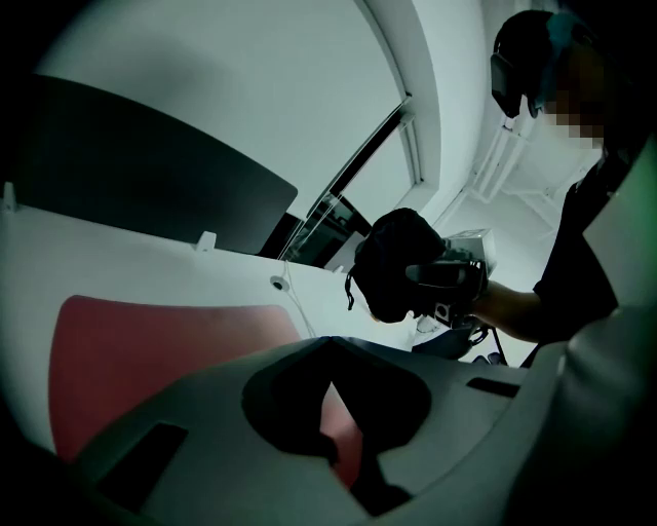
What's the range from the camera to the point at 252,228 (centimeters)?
The point at 252,228 has a depth from the camera of 36.6cm.
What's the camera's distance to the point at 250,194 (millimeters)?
In camera coordinates, the point at 250,194 has a depth of 305mm.
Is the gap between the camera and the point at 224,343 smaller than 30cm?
Yes
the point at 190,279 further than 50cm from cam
No
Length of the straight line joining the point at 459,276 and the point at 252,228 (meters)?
Measured point to point, the point at 459,276 and the point at 252,228 are 0.426m apart.
